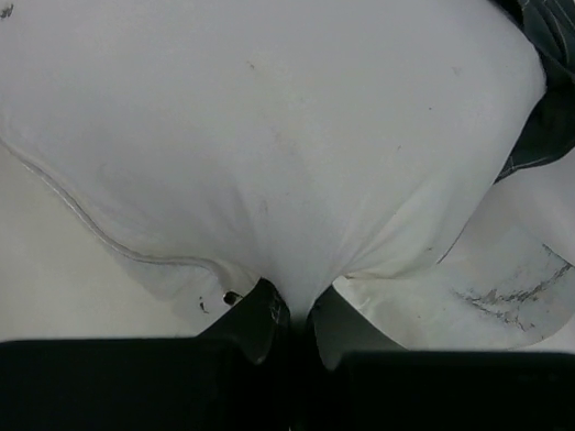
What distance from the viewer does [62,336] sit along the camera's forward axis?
46.3 centimetres

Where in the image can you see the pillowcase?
(552, 44)

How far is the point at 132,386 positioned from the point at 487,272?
21.51 inches

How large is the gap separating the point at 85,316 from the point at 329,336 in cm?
46.0

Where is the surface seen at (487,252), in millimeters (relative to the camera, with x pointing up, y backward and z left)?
(-45, -527, -248)

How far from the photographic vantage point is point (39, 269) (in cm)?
48.2

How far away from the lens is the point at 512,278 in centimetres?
51.6

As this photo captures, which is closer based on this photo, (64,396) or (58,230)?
(64,396)

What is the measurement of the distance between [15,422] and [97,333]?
48.4 cm

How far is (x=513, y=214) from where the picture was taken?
21.66 inches

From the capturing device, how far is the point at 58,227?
498mm

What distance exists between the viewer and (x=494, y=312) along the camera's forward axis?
48.9cm

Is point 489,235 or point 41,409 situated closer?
point 41,409

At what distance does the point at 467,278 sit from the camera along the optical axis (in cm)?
50.0

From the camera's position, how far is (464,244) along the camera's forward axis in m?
0.524

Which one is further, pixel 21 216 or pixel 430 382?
pixel 21 216

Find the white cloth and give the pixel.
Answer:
(267, 110)

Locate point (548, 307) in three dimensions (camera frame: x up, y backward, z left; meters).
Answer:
(-0.111, -0.513, -0.316)
